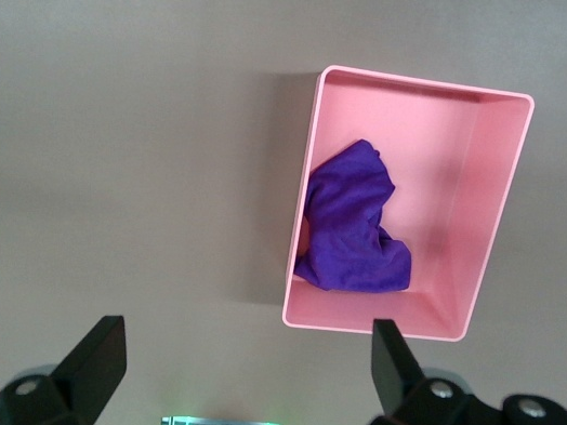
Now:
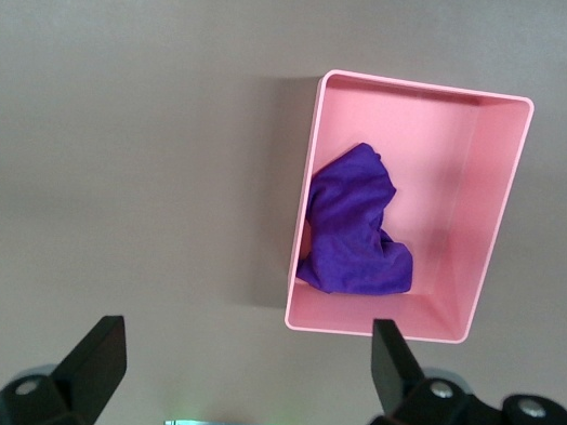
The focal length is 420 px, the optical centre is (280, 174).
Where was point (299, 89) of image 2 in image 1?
[298, 84]
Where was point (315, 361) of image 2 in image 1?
[313, 358]
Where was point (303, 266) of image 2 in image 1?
[301, 263]
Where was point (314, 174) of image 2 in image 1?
[312, 171]
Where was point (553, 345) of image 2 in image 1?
[551, 343]
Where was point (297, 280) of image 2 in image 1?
[294, 277]
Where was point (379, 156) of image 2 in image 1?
[378, 153]
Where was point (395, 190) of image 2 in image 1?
[394, 188]
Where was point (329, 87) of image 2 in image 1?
[328, 82]
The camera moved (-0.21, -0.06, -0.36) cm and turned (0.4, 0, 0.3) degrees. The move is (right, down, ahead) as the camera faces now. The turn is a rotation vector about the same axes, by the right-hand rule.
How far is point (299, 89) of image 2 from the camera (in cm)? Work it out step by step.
Match in image 1: (298, 84)
Lens distortion: small
Without the rotation = (298, 84) rotated by (-0.4, 0, -0.3) degrees = (298, 87)
Parallax in y = 87 − 89 = -2 px, too small to triangulate
Depth by eye ≈ 54.8 cm
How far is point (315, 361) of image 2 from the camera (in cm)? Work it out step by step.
Match in image 1: (313, 358)
Lens distortion: small
Without the rotation = (313, 358) rotated by (-0.4, 0, -0.3) degrees = (314, 361)
Parallax in x = 314 − 315 = -1 px, too small to triangulate
Depth by eye ≈ 66.3 cm
